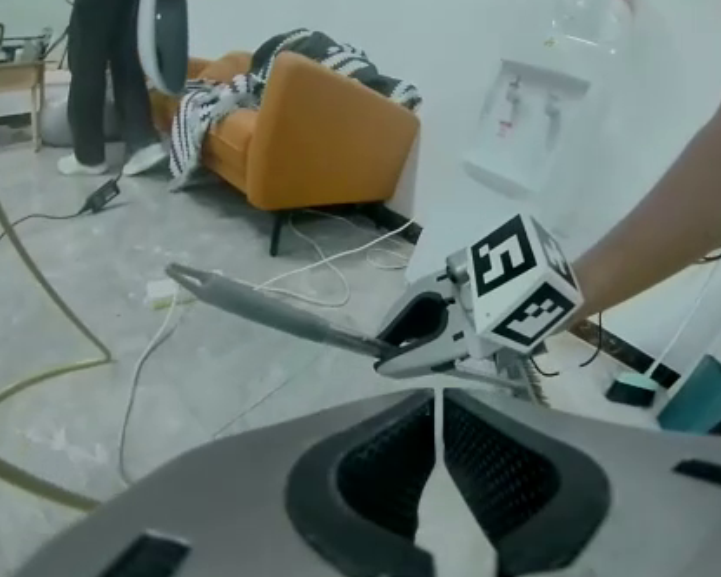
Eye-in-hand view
The spot at pixel [591, 438] lies at roughly 0.048 m from the camera.
The front-to-back separation from the spot at pixel [402, 325] back to the spot at pixel [337, 232] is 0.867 m.
The spot at pixel [337, 232] lies at a distance from the spot at pixel [402, 325] of about 0.922 m.
The range from the camera to the spot at pixel [450, 87] is 0.862 m.
Comparing the spot at pixel [294, 301] and the spot at pixel [490, 169], the more distant object is the spot at pixel [294, 301].
The distance of the spot at pixel [450, 87] from the spot at pixel [657, 402] is about 1.619 m.
The distance from the camera to the spot at pixel [657, 402] is 0.605 m.
The segment joining the spot at pixel [294, 301] and the spot at pixel [490, 169] has a length of 0.628 m.
